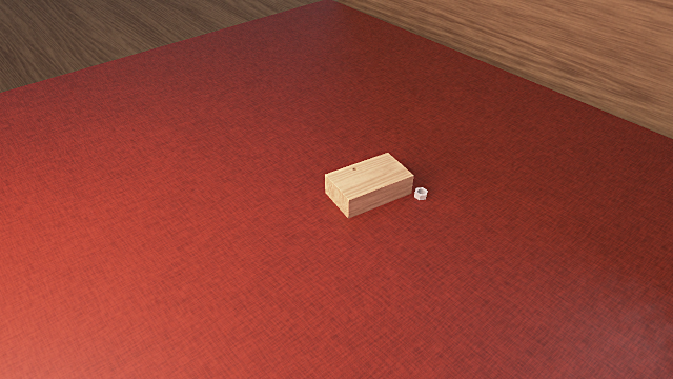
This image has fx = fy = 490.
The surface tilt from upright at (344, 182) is 90°.
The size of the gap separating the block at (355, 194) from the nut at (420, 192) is 5 mm.
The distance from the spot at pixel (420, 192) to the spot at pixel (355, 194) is 103 mm.
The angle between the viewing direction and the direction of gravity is 50°.
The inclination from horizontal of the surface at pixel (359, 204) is 90°.
